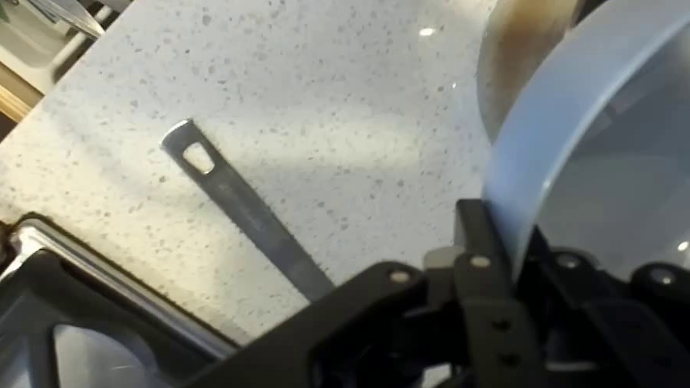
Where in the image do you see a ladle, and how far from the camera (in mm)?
[250,209], 332 mm

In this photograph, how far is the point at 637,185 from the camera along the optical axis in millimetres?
200

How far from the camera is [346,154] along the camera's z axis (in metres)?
0.337

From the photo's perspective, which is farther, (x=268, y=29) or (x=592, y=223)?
(x=268, y=29)

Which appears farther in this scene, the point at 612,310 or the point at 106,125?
the point at 106,125

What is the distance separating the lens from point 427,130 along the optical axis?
1.131 ft

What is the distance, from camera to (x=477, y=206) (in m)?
0.158

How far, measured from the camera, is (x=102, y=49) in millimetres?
295

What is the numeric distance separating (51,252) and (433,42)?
238mm

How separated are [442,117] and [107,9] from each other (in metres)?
0.234

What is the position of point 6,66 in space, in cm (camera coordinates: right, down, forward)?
(-22.3, -8.5, 39.0)

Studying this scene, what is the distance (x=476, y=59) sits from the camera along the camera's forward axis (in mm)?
341

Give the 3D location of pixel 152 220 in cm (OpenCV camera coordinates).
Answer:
(-10.6, 1.5, 32.3)

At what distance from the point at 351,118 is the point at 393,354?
0.224m

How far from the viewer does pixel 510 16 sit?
317 mm

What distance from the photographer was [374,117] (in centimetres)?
33.5

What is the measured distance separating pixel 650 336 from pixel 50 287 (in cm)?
27.8
